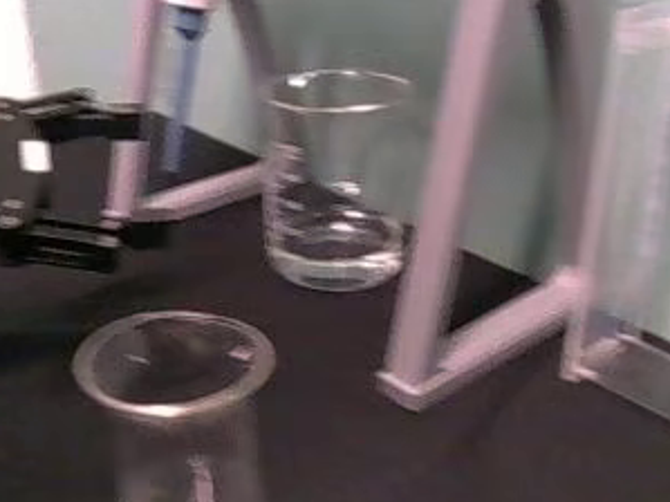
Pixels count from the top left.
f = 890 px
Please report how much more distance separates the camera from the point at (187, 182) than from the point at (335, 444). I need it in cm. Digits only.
31.2
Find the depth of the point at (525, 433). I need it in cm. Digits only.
41.8
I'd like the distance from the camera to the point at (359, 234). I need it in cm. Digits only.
54.0
